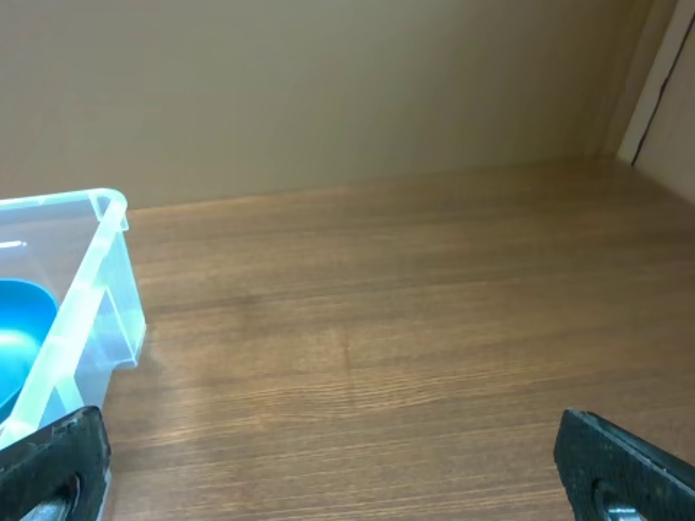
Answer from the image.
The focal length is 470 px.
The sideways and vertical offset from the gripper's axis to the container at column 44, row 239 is 26.9 cm to the left and 8.6 cm down.
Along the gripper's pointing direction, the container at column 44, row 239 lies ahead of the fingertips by 31.2 cm.
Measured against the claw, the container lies left.
